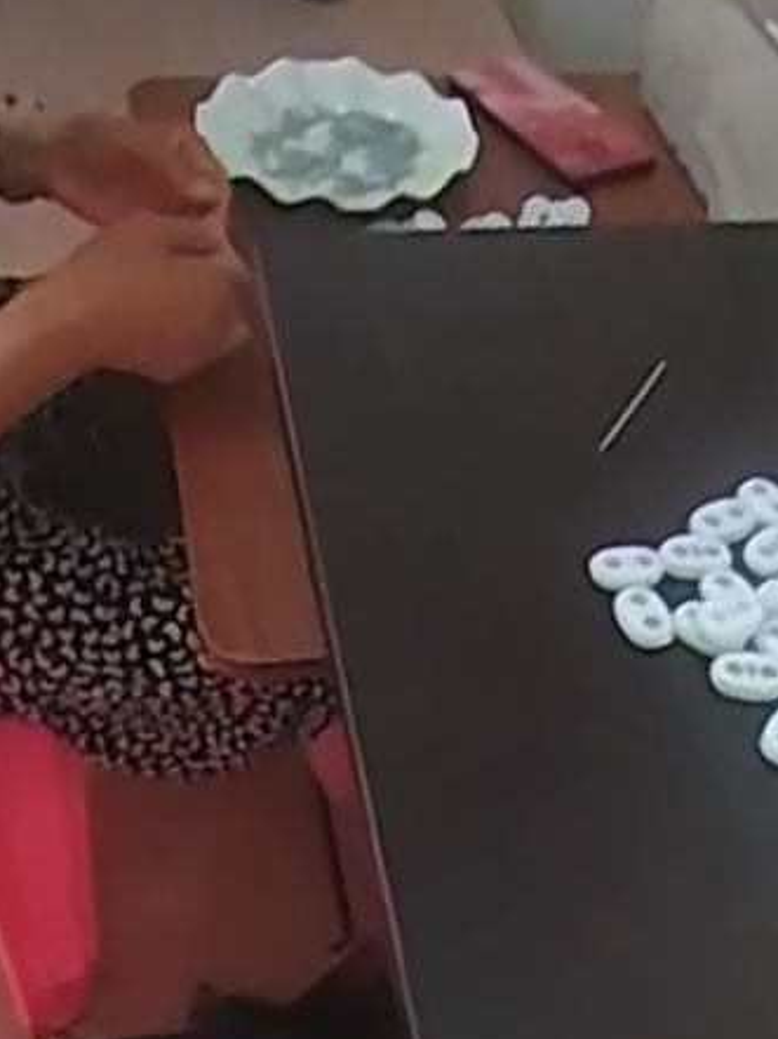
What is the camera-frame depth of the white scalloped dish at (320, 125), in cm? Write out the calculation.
Opposite edges: (196, 130), (477, 132)
Actual size across the line of sight ≈ 19.5 cm
Size in the image = √((477 - 196)² + (132 - 130)²) = 281 px
Focal length ≈ 1540 px
Depth = focal length × actual size / size in the image = 1540 × 19.5 / 281 = 106.9 cm
